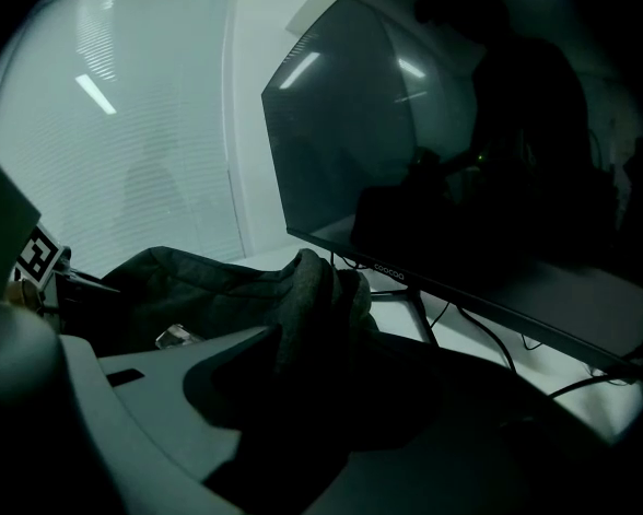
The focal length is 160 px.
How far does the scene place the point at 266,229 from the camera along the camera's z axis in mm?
575

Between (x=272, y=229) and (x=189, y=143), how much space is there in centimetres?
40.8

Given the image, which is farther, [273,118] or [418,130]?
[273,118]

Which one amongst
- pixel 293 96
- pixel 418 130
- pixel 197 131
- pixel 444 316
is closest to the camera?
pixel 418 130

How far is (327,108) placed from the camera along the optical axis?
15.6 centimetres

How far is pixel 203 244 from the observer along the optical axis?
1.597ft

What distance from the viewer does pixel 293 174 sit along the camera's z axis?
284 millimetres

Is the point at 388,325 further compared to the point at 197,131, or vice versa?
the point at 197,131

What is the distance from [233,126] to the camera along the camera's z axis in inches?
15.91

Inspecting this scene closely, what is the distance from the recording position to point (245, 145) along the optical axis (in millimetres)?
446

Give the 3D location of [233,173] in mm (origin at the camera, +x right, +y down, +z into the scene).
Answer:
(-287, -275, 461)

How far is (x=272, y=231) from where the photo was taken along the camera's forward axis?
0.591 meters

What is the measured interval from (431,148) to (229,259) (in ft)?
2.031

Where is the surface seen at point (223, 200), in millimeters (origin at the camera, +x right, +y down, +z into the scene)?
(-324, -187, 478)

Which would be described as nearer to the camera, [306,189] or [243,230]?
[306,189]

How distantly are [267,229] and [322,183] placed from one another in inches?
15.68

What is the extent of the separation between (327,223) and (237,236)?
0.414 m

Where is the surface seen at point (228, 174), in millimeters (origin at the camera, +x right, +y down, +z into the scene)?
(-306, -271, 458)

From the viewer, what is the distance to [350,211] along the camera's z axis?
207 millimetres

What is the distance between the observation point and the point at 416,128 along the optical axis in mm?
101

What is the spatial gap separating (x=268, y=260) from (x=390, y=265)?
42.1 cm

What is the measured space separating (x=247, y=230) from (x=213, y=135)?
344 mm

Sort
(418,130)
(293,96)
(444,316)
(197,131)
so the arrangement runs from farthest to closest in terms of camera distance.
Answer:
(197,131) → (444,316) → (293,96) → (418,130)
